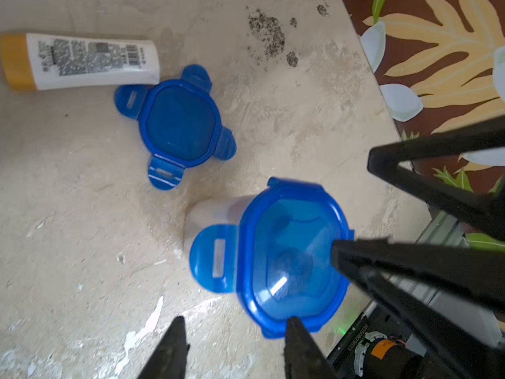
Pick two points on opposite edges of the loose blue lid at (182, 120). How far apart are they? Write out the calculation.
Real size ~ 8.6 cm
Edge pixels: (142, 139), (216, 106)
Size in the image = sqrt((216 - 142)**2 + (139 - 106)**2) = 81 px
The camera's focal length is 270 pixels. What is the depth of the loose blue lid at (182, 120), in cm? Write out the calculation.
Distance from the camera = focal length * real size / size in the image = 270 * 8.6 / 81 = 28.7 cm
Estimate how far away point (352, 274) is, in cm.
11.0
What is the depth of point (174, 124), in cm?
27.6
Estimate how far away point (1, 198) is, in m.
0.218
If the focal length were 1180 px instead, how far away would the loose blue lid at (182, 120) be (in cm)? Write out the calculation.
Distance from the camera = focal length * real size / size in the image = 1180 * 8.6 / 81 = 125.3 cm
